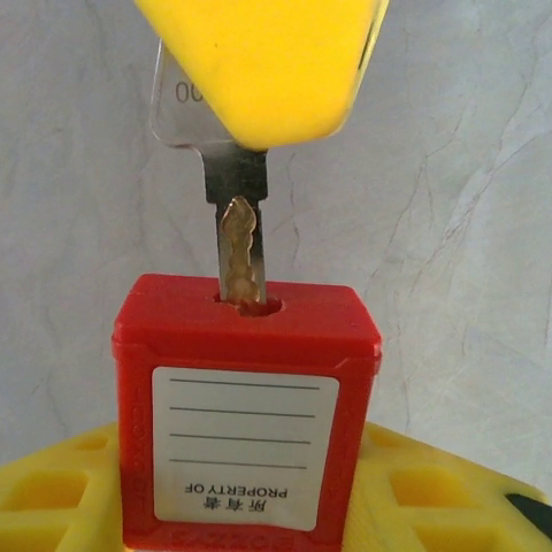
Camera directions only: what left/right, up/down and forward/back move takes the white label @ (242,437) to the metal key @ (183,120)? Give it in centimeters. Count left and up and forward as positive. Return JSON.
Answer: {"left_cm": 0.9, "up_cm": 4.7, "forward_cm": 0.2}
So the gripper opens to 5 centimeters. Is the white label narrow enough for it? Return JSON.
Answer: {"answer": true}
